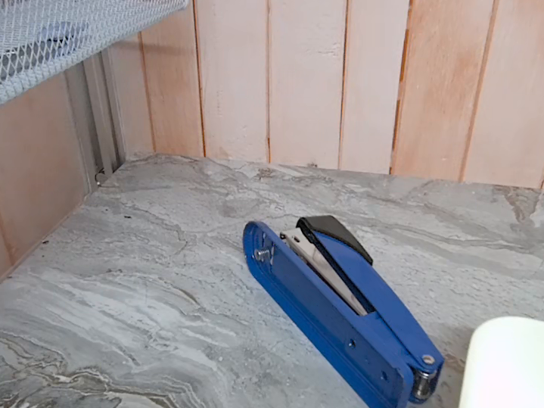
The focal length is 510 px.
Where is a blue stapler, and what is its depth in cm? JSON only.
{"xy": [312, 267], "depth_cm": 30.4}
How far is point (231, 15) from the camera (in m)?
0.449
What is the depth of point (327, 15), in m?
0.432
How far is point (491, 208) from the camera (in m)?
0.404
